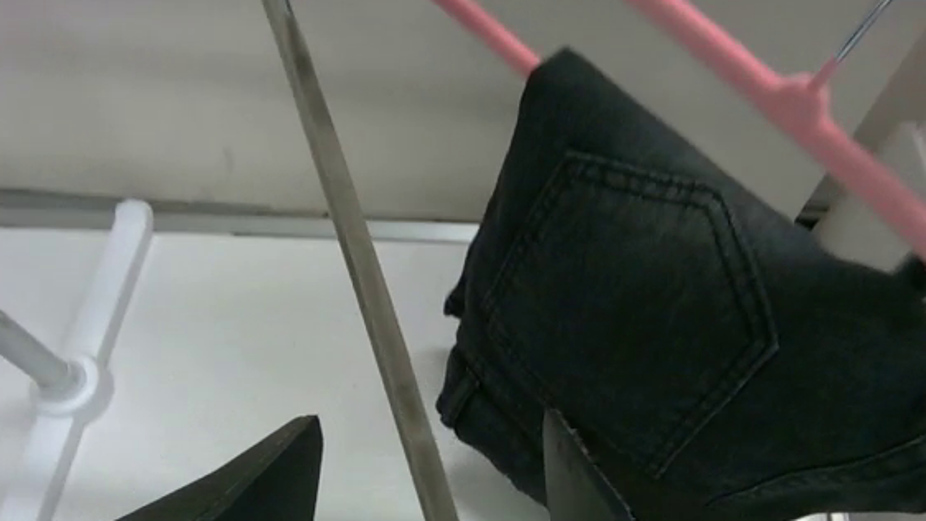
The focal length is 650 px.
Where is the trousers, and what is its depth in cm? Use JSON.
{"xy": [633, 297], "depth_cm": 25.3}
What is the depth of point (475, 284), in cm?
33.3
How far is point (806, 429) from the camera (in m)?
0.24
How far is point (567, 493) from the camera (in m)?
0.12
